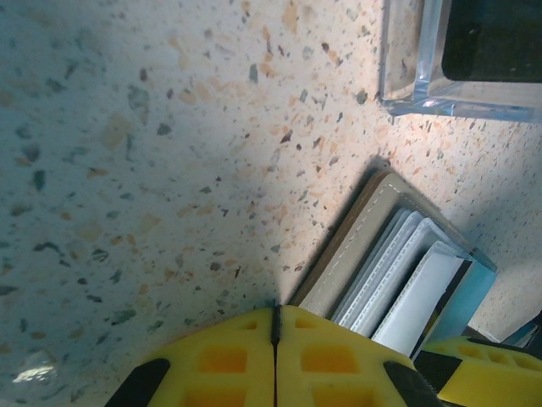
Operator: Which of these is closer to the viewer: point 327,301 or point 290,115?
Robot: point 290,115
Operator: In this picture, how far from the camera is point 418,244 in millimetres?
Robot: 112 mm
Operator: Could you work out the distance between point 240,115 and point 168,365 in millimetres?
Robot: 48 mm
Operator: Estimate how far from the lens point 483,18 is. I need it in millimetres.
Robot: 70 mm
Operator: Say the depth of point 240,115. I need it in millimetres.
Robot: 61 mm
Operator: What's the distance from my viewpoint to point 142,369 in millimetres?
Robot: 59 mm
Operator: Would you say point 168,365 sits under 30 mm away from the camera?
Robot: nope
